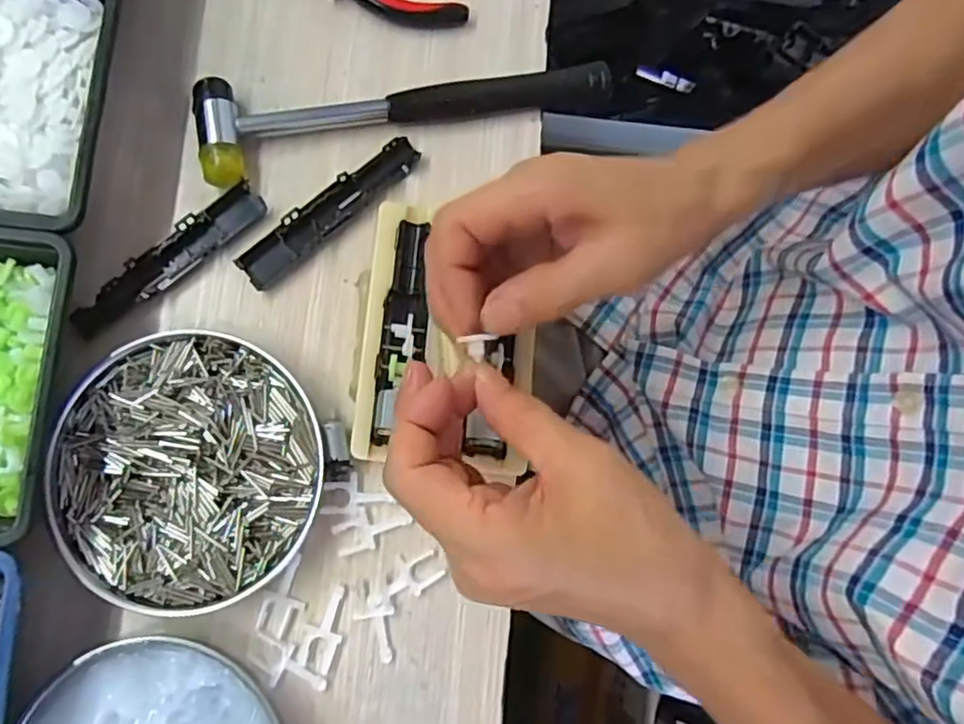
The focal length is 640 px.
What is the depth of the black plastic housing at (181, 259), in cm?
35.8
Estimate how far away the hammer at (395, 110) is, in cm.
37.1
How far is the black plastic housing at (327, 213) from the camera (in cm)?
36.5
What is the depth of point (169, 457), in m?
0.307
